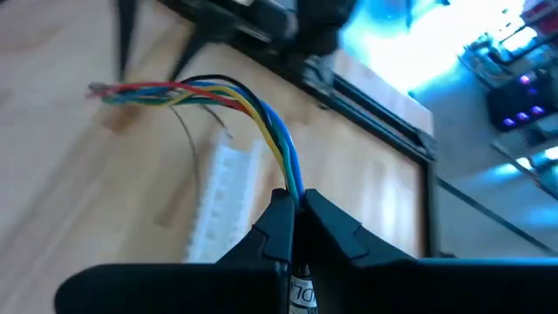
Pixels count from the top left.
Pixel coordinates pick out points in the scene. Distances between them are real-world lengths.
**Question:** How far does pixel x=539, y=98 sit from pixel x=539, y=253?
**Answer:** approx. 1293 millimeters

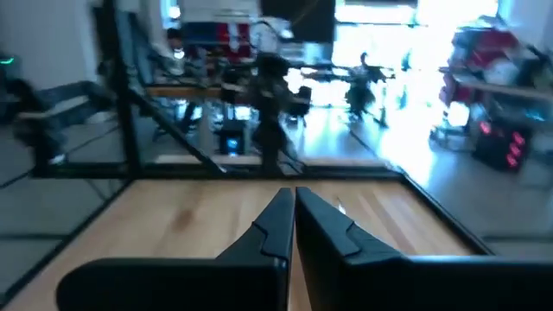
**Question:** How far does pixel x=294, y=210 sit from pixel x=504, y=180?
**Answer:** approx. 3337 millimeters

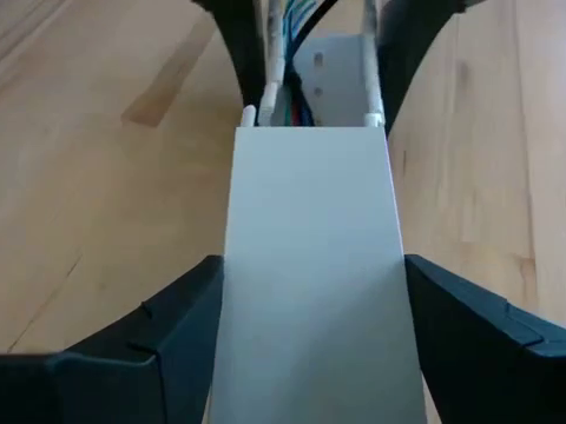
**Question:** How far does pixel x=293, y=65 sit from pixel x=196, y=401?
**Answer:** approx. 113 millimeters

